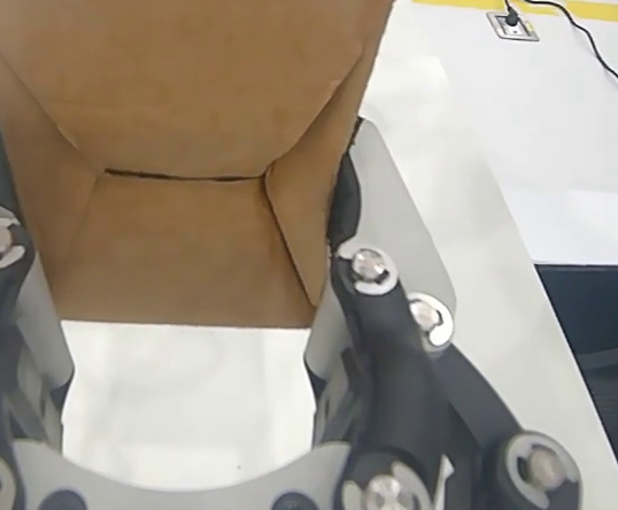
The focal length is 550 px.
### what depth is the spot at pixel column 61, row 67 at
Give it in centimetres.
Around 8.2 cm

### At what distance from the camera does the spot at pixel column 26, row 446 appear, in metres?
Around 0.066 m

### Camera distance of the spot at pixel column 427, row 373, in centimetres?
Around 8.6 cm

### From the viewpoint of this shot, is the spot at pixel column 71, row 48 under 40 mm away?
No

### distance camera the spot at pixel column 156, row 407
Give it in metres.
Around 0.280 m

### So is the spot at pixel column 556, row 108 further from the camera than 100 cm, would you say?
Yes

